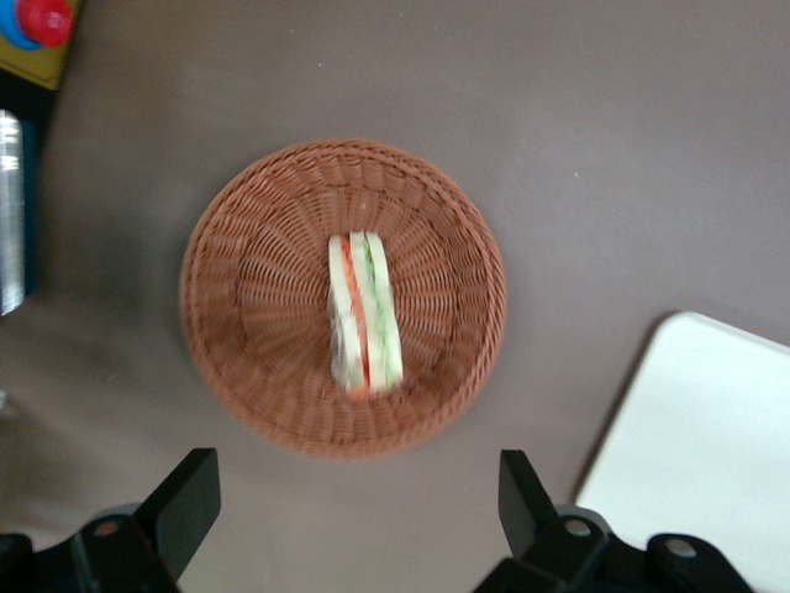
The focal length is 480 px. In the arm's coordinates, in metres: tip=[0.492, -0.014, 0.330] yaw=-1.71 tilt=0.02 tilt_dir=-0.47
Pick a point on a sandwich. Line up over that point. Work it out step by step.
Sandwich: at (363, 309)
Going straight down, the gripper lands at: (380, 324)
Gap right in the image ≈ -0.014 m
Gap up in the image ≈ 0.011 m
Image right, in the arm's axes = (cos(yaw), sin(yaw)) = (cos(-1.71), sin(-1.71)) = (-0.139, -0.990)
Image up, in the arm's axes = (-sin(yaw), cos(yaw)) = (0.990, -0.139)
Move = gap right × image right + gap up × image up = -0.014 × (-0.139, -0.990) + 0.011 × (0.990, -0.139) = (0.013, 0.012) m
New position = tip + move = (0.492, -0.014) + (0.013, 0.012) = (0.505, -0.002) m
Length of the move = √(0.013² + 0.012²) = 0.018 m
Lined up to begin with (within 0.02 m)? 0.018 < 0.02, so yes
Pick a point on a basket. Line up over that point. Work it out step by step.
Basket: at (247, 321)
Going straight down, the gripper lands at: (380, 324)
Gap right in the image ≈ -0.135 m
Gap up in the image ≈ -0.012 m
Image right, in the arm's axes = (cos(yaw), sin(yaw)) = (cos(-1.71), sin(-1.71)) = (-0.139, -0.990)
Image up, in the arm's axes = (-sin(yaw), cos(yaw)) = (0.990, -0.139)
Move = gap right × image right + gap up × image up = -0.135 × (-0.139, -0.990) + (-0.012) × (0.990, -0.139) = (0.007, 0.135) m
New position = tip + move = (0.492, -0.014) + (0.007, 0.135) = (0.499, 0.121) m
Length of the move = √(0.007² + 0.135²) = 0.135 m
Lined up to begin with (within 0.02 m)? 0.135 ≥ 0.02, so no
